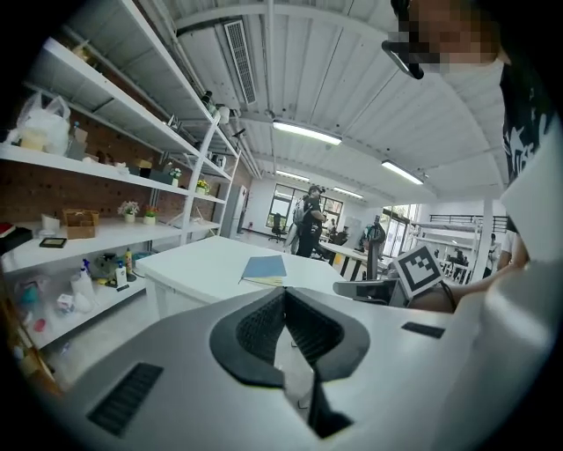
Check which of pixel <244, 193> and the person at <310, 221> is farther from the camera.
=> Pixel <244, 193>
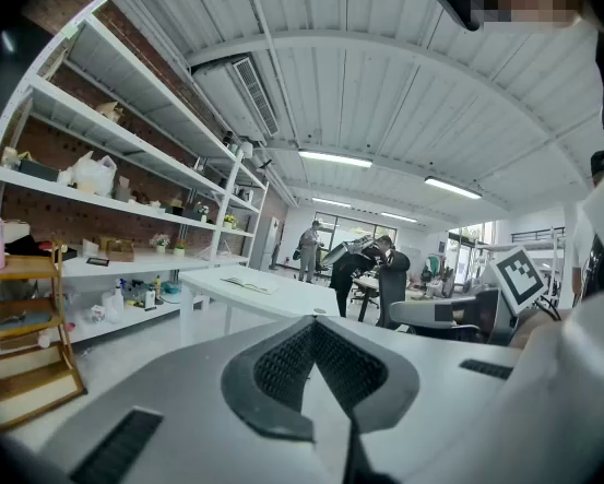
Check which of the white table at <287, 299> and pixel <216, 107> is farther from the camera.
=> Pixel <216, 107>
